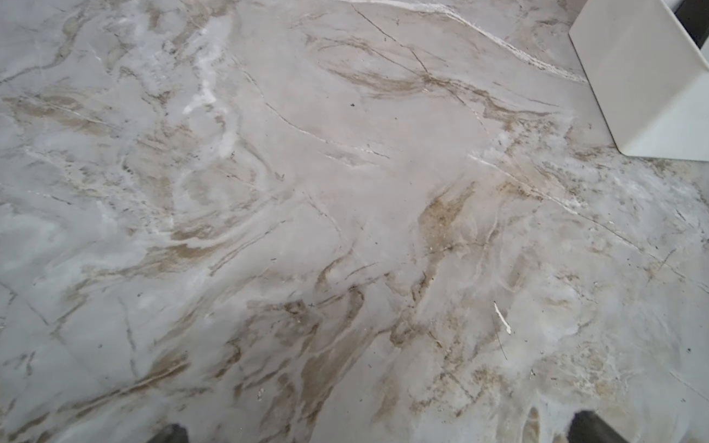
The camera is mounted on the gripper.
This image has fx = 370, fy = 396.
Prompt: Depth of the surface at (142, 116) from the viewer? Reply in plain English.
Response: It's 10.3 inches away.

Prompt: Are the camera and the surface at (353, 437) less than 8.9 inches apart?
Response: Yes.

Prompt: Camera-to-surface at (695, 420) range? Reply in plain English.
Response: I'd say 7.8 inches.

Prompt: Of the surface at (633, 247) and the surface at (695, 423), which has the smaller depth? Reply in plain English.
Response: The surface at (695, 423) is closer.

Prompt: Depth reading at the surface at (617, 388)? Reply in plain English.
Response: Estimated at 7.9 inches.

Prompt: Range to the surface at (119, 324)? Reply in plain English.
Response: I'd say 7.7 inches.

